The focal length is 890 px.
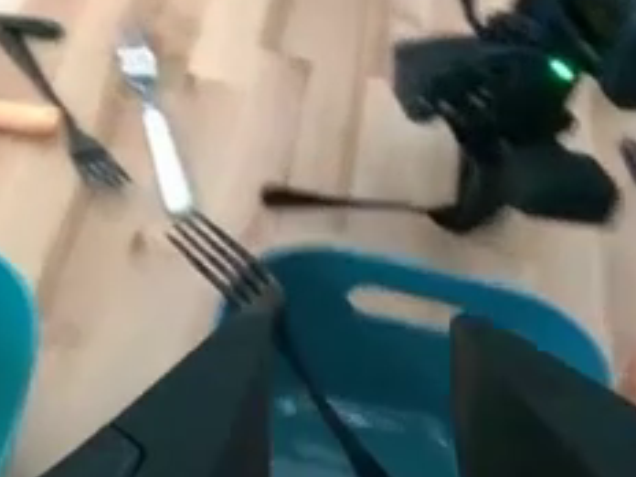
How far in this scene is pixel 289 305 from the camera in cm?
45.0

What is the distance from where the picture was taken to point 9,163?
564mm

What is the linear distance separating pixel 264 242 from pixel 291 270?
14.2cm

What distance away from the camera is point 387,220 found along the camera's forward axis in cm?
59.9

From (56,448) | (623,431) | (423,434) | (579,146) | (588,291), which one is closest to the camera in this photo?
(623,431)

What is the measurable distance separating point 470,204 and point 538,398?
49.7 centimetres

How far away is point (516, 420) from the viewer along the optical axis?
84 millimetres

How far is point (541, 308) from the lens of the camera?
0.433 metres

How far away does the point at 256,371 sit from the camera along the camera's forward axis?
0.289ft

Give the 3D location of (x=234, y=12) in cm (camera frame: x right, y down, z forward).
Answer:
(-6.6, -17.8, 69.0)

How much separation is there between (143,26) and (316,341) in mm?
312

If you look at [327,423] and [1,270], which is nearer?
[1,270]

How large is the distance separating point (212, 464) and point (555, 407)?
3.2cm

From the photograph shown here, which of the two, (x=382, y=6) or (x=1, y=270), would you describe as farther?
(x=382, y=6)

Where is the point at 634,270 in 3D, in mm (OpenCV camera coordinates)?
(216, 21, 618)

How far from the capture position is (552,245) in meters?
0.616

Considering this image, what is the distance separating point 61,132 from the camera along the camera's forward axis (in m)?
0.584

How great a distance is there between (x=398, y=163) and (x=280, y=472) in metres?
0.248

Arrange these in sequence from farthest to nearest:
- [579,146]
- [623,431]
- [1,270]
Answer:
[579,146] > [1,270] > [623,431]

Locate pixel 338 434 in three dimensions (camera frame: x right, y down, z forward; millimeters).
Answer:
(10, 105, 484)

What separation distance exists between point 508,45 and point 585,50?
4.2cm

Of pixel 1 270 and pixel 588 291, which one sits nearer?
pixel 1 270

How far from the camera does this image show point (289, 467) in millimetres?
480
